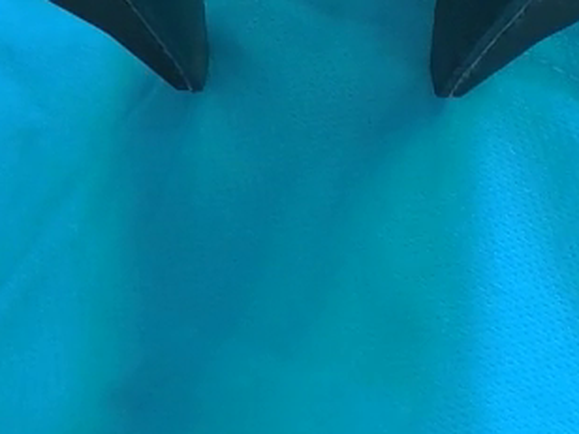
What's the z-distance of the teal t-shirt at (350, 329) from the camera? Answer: approx. 5.5 inches
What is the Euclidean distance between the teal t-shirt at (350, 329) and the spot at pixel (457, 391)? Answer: approx. 0.9 inches
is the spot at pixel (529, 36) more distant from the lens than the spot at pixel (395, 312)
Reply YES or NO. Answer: NO
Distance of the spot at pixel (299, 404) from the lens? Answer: approx. 5.3 inches
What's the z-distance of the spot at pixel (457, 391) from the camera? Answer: approx. 5.4 inches
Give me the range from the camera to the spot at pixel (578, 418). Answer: approx. 5.4 inches
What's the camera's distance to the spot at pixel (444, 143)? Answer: approx. 6.0 inches
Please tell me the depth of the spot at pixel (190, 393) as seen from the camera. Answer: approx. 5.3 inches
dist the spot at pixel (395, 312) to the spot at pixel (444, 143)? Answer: approx. 1.4 inches
